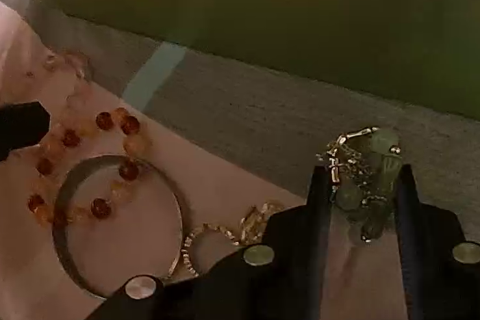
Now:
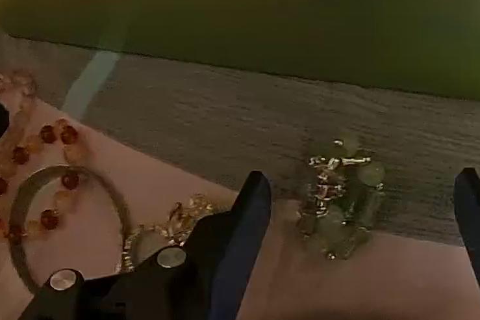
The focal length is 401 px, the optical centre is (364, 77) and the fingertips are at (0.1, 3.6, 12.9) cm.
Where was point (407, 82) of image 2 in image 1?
[476, 111]
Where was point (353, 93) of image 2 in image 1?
[423, 115]
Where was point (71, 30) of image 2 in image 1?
[134, 18]
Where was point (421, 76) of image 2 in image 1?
out of view
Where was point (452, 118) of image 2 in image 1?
out of view
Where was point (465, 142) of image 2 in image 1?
out of view
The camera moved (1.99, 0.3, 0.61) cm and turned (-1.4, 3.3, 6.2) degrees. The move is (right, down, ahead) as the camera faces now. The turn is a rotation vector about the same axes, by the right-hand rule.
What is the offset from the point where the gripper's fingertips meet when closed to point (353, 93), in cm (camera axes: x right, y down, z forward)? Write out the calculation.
Same point in image 1: (423, 115)
Lens distortion: small
Without the rotation = (423, 115) rotated by (1.4, -3.3, -6.2) degrees = (403, 100)
Parallax in x = 403 - 353 = 50 px
Pixels from centre = 403 - 364 = 39 px
Depth = (focal length * move right - pixels from centre * move ahead) / parallax = (401 * 1.99 - 39 * 0.61) / 50 = (797.99 - 23.79) / 50 = 774.2 / 50 = 15.5 cm
Right of the camera = (x - centre x) * depth / focal length = (353 - 364) * 15.5 / 401 = -0.4 cm
Down from the camera = (y - centre y) * depth / focal length = (93 - 77) * 15.5 / 401 = 0.6 cm
From the fingertips = (right, down, depth) - fingertips = (-0.4, 0.6, 15.5) - (0.1, 3.6, 12.9) = (-0.5, -3.0, 2.6) cm
Between the fingers? no
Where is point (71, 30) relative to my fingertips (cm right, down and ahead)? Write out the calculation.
Same point in image 1: (134, 18)
Lens distortion: too large to triangulate
Estimated depth: about 13.9 cm
Right of the camera: about -12.8 cm
Down from the camera: about -2.0 cm
From the fingertips = (right, down, depth) - fingertips = (-12.8, -2.0, 13.9) - (0.1, 3.6, 12.9) = (-12.9, -5.6, 1.0) cm
Between the fingers? no
